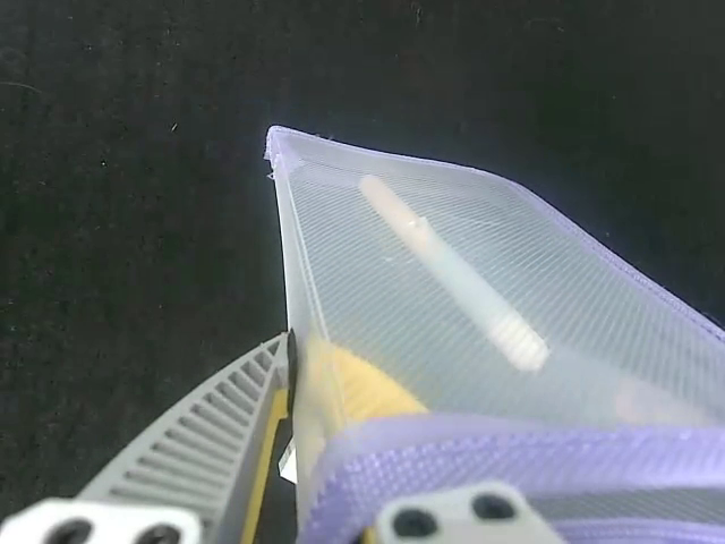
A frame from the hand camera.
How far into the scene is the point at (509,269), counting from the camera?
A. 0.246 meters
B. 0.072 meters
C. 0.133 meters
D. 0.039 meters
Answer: A.
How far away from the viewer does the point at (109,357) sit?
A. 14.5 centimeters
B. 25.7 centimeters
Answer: B.
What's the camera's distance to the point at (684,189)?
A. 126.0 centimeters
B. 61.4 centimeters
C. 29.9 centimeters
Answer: C.
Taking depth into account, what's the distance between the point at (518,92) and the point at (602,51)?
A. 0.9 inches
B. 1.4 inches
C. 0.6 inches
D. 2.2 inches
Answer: D.
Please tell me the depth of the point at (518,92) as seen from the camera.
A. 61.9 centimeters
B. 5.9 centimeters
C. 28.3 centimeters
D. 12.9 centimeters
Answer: C.
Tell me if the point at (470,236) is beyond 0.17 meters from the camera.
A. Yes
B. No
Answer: A.
